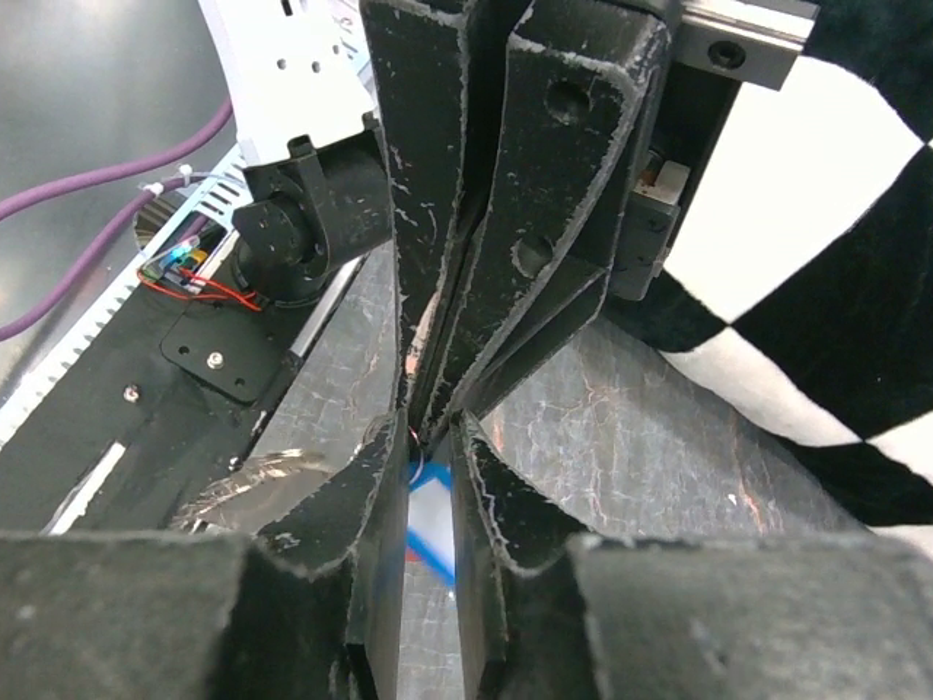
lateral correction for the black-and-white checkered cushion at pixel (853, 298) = Right
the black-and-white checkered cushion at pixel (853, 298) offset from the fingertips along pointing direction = 21.1 cm
